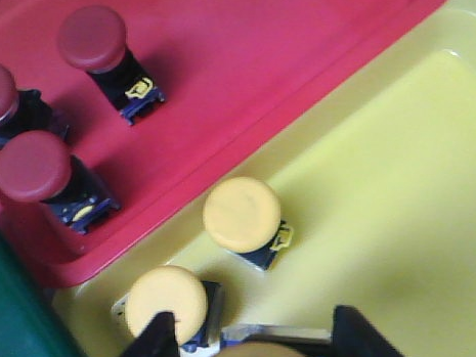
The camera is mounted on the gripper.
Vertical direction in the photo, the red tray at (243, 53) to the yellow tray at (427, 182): down.
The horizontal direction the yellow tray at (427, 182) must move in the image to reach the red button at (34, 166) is left.
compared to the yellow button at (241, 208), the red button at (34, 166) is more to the left in this shot.
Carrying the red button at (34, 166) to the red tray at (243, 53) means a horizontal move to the right in the frame.
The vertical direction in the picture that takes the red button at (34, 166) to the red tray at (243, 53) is up.
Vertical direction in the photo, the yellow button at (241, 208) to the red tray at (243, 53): up.
